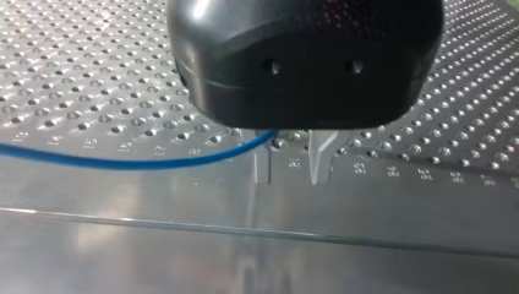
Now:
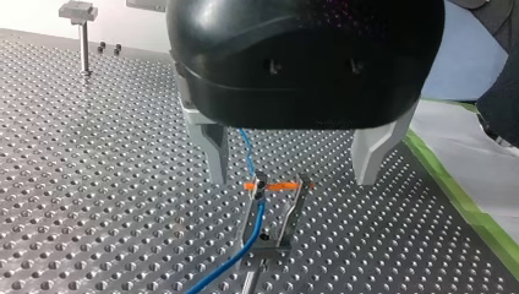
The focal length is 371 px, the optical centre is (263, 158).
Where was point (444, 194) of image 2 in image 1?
out of view
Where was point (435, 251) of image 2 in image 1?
out of view
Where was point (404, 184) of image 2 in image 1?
[505, 34]
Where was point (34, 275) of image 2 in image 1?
[68, 60]
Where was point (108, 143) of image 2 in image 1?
out of view
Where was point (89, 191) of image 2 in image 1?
[134, 12]
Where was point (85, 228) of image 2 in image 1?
[124, 35]
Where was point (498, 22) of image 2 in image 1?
out of view
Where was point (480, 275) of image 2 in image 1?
out of view
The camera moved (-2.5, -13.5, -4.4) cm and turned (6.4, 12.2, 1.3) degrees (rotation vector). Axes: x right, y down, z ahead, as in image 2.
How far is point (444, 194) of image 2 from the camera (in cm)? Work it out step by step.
Match in image 1: out of view, so can't triangulate
Depth ~ 54.2 cm
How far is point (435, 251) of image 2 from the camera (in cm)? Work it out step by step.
Match in image 1: out of view, so can't triangulate
Depth ~ 43.3 cm
